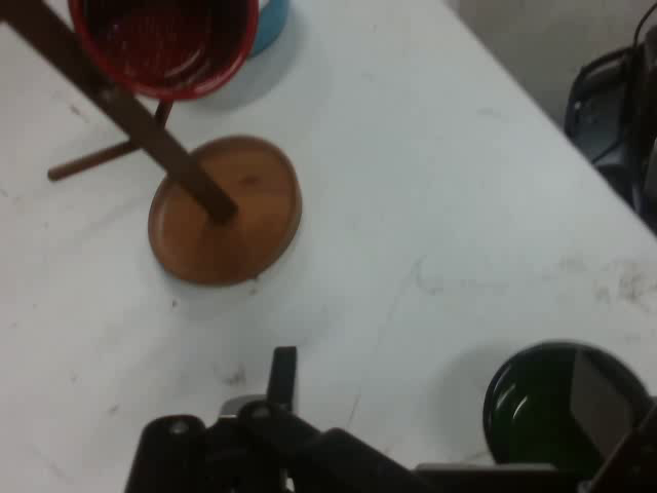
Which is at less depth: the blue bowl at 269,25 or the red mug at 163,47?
the red mug

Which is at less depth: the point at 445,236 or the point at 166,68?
the point at 166,68

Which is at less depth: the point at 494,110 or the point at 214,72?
the point at 214,72

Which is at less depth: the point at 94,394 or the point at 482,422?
the point at 482,422

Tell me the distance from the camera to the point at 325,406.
46.4 centimetres

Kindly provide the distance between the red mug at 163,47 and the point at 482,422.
32.2 centimetres

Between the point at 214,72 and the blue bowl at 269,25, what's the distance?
25.3 centimetres

